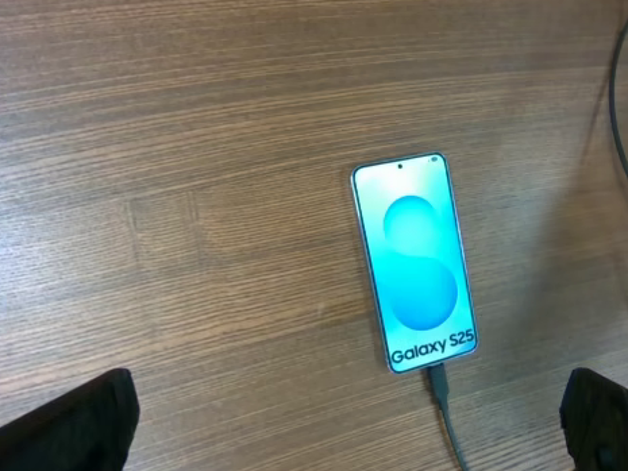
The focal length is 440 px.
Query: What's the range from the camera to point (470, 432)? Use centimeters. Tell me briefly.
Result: Seen from the camera, point (470, 432) lies at a depth of 31.8 cm.
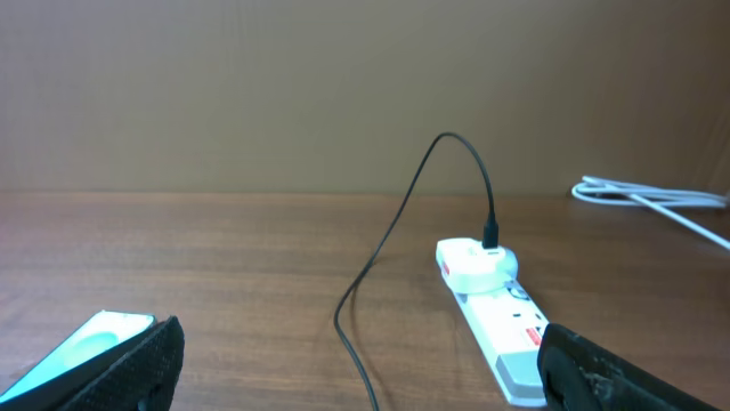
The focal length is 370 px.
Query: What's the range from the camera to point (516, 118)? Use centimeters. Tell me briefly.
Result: Seen from the camera, point (516, 118) lies at a depth of 58.5 cm.
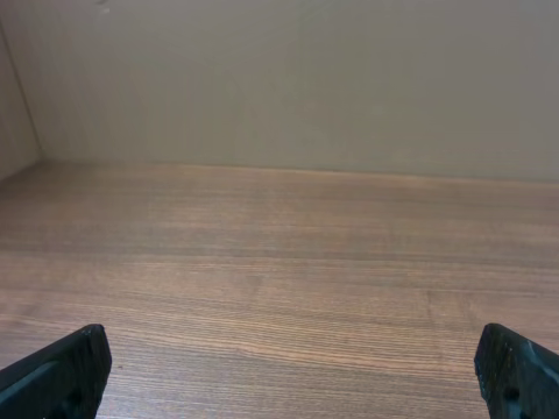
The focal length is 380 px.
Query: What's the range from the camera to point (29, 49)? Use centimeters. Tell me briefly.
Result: Seen from the camera, point (29, 49) lies at a depth of 63.8 cm.
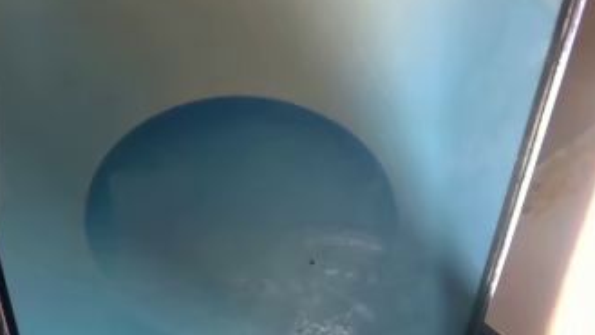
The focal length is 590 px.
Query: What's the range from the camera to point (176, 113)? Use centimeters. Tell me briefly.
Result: Seen from the camera, point (176, 113) lies at a depth of 7.1 cm.
